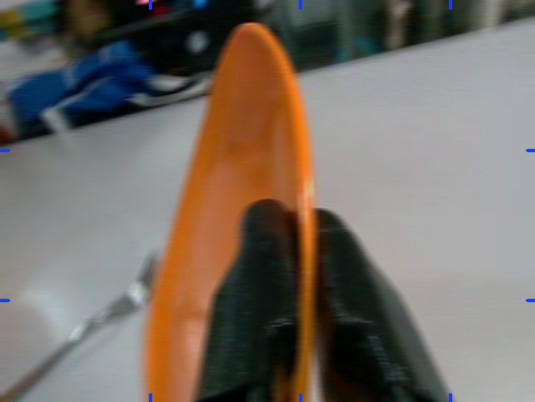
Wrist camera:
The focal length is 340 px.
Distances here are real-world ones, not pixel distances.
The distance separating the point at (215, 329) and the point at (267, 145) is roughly 9 cm.
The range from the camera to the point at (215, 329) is 6 cm.
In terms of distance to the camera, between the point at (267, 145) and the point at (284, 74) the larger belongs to the point at (267, 145).
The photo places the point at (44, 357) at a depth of 27 cm.
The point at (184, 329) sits 20 cm from the camera.
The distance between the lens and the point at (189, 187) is 22 cm.
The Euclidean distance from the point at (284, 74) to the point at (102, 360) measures 25 cm.
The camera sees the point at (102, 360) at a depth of 25 cm.
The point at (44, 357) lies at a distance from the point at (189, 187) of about 19 cm.
